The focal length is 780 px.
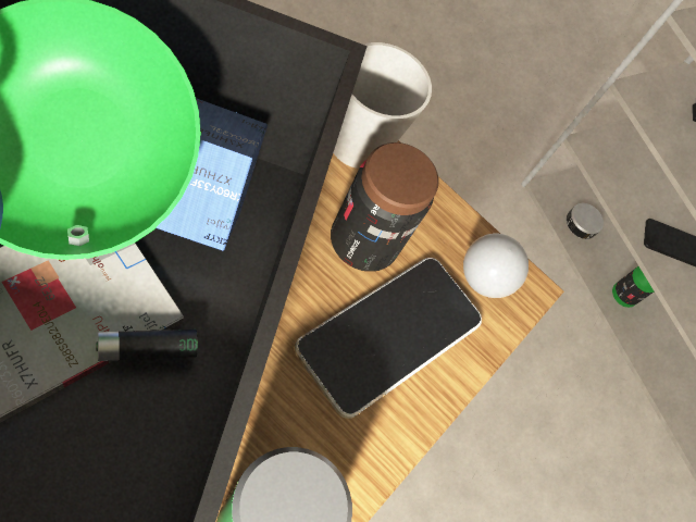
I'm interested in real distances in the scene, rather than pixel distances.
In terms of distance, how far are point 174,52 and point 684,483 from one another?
1.511m

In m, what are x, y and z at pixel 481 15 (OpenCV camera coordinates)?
(0.368, -0.677, 2.156)

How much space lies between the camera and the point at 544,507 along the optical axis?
61.89 inches

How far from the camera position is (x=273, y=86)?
0.615 metres

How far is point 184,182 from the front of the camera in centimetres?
52.7

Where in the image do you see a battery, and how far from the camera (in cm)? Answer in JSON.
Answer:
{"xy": [147, 345], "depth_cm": 57.1}

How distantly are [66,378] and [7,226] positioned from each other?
118 mm

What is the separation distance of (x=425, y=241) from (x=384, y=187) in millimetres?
138

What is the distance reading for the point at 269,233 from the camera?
672mm

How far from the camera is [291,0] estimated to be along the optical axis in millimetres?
2006

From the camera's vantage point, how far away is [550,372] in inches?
67.44

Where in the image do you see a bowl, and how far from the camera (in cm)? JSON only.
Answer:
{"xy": [74, 123], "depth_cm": 55.6}

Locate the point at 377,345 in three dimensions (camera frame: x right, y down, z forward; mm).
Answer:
(25, 69, 645)

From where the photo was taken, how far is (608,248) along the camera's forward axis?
1.888 meters

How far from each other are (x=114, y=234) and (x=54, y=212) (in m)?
0.049

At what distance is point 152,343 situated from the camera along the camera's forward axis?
57.2cm

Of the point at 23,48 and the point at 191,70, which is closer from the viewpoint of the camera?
the point at 23,48

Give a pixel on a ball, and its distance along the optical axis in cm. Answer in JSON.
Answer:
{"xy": [496, 265], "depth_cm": 65.6}

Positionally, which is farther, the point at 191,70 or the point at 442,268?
the point at 442,268

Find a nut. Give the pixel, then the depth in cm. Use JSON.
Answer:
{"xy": [76, 238], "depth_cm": 52.4}
